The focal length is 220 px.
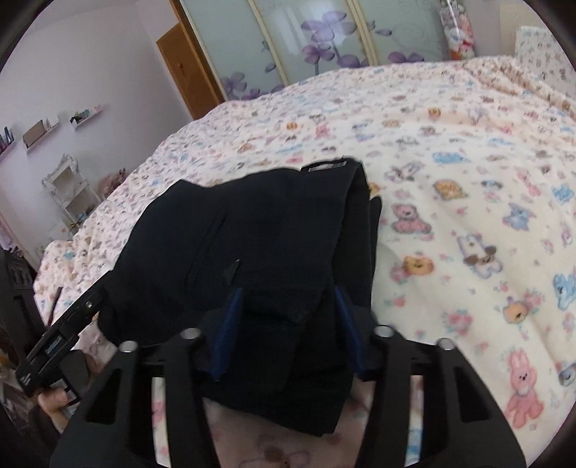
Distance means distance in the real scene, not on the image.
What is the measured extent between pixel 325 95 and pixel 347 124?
0.46 m

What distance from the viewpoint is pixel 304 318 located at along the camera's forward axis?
10.3 cm

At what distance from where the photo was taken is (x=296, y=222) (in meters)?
0.14

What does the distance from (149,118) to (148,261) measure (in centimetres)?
302.9

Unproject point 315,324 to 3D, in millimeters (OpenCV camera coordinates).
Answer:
(14, 46, 106)

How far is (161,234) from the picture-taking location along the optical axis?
20.6 centimetres

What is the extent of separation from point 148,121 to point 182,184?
9.445 feet

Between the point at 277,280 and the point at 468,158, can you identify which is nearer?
the point at 277,280

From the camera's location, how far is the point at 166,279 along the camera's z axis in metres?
0.17

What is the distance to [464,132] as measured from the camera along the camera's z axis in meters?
0.23

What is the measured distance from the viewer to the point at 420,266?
0.13 metres

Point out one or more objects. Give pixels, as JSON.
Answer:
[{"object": "white shelf rack", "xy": [72, 190]}]

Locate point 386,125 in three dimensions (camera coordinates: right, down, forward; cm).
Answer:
(16.1, -17.7, 30.4)

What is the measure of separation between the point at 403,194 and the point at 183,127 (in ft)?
3.66

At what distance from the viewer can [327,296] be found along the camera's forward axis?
0.11 m

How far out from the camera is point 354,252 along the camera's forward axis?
129 millimetres

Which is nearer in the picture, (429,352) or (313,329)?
(429,352)

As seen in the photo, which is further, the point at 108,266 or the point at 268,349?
the point at 108,266
